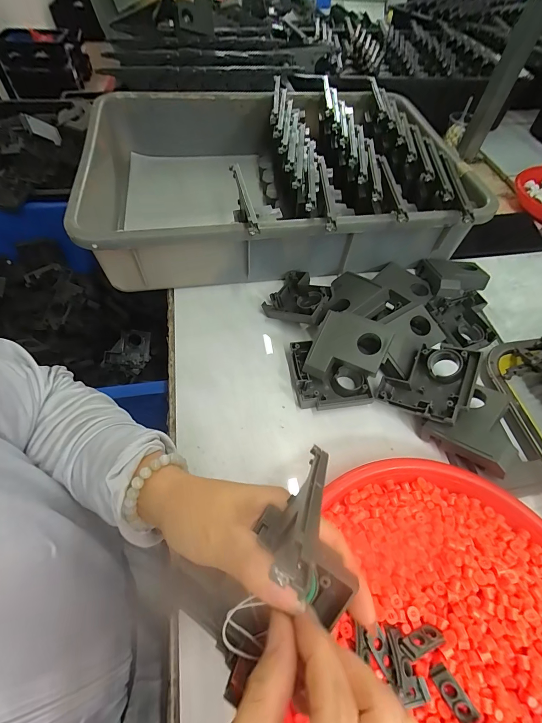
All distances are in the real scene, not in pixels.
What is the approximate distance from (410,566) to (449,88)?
0.846 metres

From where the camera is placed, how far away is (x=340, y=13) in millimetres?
1016

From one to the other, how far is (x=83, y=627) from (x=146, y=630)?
0.458 feet

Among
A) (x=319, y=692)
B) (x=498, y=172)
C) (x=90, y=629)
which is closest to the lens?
(x=319, y=692)

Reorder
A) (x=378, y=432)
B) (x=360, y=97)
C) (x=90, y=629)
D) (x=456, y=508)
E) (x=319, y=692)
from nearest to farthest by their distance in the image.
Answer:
(x=319, y=692) → (x=90, y=629) → (x=456, y=508) → (x=378, y=432) → (x=360, y=97)

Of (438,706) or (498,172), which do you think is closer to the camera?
(438,706)

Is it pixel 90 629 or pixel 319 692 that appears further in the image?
pixel 90 629

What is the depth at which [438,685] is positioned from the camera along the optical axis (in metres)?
0.217

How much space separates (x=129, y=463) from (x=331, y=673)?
0.164 metres

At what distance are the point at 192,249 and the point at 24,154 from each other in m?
0.662

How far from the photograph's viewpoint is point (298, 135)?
0.457 meters

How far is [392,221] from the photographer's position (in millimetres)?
384

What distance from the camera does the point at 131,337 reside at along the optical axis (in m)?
0.705

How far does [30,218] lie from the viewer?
0.695 m

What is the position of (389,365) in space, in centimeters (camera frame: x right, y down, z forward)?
(12.7, 0.4, 35.2)

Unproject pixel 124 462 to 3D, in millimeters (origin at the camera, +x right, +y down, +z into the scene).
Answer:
(-100, 70, 226)

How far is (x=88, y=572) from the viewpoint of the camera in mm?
236

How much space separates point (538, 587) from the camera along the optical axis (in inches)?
10.00

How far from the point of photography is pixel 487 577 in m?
0.251

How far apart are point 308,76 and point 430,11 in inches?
31.87

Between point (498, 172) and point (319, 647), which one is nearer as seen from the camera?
point (319, 647)

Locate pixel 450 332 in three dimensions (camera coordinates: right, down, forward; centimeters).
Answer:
(22.6, -3.6, 41.5)

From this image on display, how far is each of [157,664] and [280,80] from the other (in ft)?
2.594
